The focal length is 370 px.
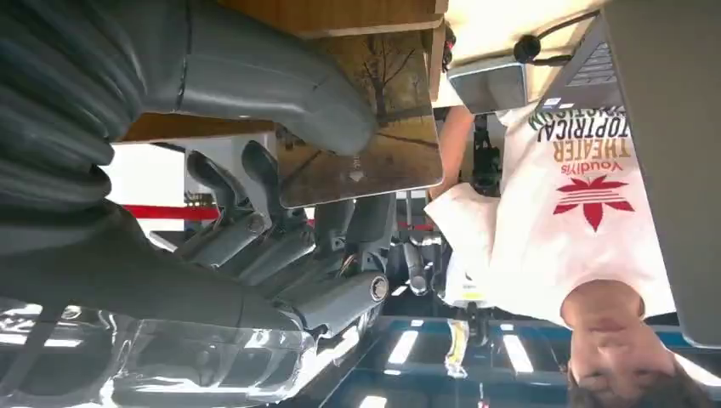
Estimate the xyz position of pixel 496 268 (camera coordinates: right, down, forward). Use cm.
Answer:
(25.1, 11.5, 68.3)

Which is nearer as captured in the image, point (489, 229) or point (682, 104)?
point (682, 104)

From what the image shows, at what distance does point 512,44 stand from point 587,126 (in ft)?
1.230

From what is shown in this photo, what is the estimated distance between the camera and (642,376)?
485 millimetres

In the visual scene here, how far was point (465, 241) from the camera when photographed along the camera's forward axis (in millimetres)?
705

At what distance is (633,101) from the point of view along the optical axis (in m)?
0.245

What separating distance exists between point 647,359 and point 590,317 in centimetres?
8.6

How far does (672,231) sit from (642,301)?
49.0cm

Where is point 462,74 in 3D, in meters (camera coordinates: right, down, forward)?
(0.107, -0.139, 0.386)

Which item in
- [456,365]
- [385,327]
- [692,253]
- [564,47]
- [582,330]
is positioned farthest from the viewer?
[385,327]

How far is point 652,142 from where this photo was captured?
0.756 feet

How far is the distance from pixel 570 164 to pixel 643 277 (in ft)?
0.705

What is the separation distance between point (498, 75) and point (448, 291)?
5.730 feet

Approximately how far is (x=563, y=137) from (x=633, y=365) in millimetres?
372

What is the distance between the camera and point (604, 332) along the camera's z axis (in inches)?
21.23

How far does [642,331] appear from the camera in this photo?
52.5 centimetres

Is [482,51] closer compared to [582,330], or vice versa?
[482,51]

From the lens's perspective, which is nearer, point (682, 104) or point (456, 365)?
point (682, 104)

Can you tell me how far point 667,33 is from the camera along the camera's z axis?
0.259m

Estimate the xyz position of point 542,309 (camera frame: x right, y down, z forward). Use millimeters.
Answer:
(323, 184, 649)

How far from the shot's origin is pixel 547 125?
65.6 cm

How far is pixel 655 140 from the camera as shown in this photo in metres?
0.230

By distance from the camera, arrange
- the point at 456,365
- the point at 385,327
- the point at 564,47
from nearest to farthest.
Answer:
the point at 564,47, the point at 456,365, the point at 385,327
